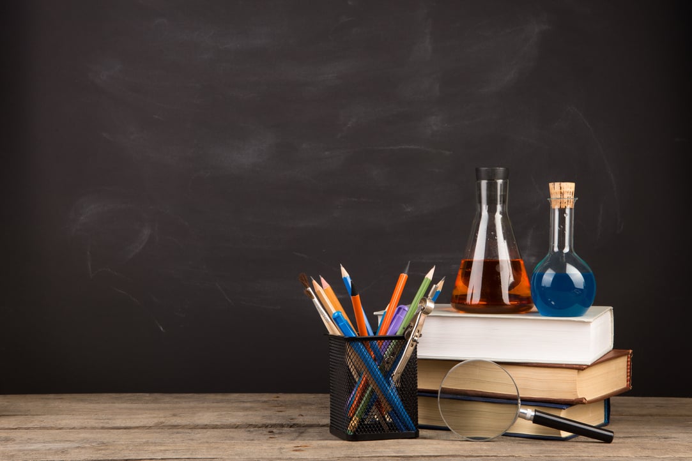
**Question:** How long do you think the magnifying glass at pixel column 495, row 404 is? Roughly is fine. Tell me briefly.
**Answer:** 17 cm or so.

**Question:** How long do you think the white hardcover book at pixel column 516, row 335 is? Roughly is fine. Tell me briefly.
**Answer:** 24 cm or so.

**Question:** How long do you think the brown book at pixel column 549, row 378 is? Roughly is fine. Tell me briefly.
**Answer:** 21 cm or so.

